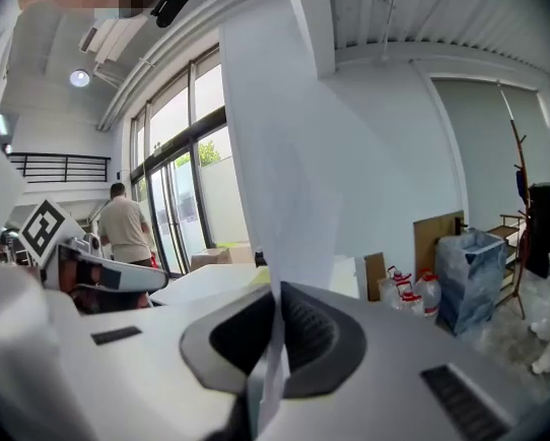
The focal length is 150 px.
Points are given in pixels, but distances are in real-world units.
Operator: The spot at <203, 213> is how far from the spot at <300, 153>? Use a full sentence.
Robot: The vector from the spot at <300, 153> to the spot at <203, 213> has a length of 183.8 centimetres.
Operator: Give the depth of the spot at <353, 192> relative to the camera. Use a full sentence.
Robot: The z-distance from the camera to the spot at <353, 192> is 131.0 centimetres.
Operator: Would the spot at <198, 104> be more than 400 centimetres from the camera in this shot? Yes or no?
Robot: No.
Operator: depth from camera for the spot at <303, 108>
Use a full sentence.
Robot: The distance from the camera to the spot at <303, 108> is 133.2 centimetres.
